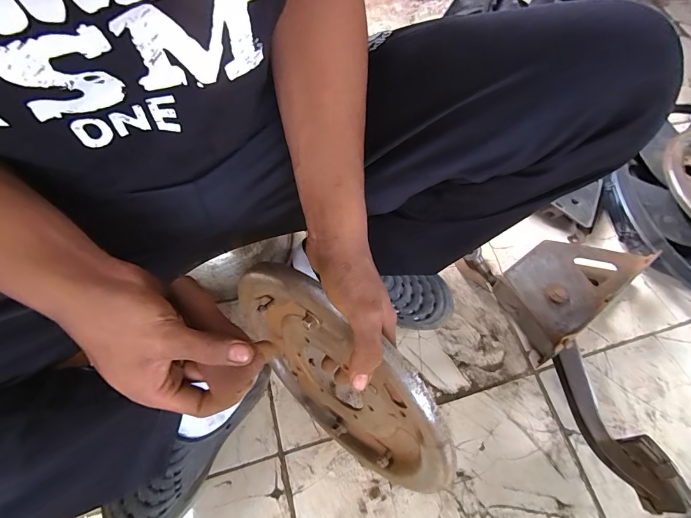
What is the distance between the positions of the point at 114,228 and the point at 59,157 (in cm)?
7.2

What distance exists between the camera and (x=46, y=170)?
279 millimetres

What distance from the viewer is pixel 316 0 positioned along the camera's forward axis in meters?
0.281

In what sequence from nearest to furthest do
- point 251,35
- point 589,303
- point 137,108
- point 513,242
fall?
point 251,35
point 137,108
point 589,303
point 513,242

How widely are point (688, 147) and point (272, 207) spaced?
71.2 centimetres

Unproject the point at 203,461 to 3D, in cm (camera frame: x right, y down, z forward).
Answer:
(-17.9, 25.6, 47.2)

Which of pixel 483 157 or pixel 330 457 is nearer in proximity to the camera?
pixel 483 157

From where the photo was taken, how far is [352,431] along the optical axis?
0.467 meters

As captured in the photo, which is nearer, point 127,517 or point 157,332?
point 157,332

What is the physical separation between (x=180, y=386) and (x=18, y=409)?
146 millimetres

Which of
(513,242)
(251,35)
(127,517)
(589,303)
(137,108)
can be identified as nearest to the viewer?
(251,35)

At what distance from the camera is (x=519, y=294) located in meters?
0.553

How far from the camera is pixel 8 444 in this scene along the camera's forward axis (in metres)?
0.301

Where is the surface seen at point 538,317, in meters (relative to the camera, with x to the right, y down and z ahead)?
(0.284, 0.086, 0.530)

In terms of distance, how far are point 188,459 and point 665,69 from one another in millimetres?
590

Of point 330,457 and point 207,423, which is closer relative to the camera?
point 207,423

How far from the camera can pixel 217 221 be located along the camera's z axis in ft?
1.252

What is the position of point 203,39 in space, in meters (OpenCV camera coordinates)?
(-0.091, -0.142, 0.240)

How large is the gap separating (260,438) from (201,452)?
89 mm

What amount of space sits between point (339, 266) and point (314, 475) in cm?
37.1

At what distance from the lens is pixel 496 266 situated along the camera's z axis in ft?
2.128

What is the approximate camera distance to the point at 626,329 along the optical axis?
586 millimetres

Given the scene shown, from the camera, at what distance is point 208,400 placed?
288 mm
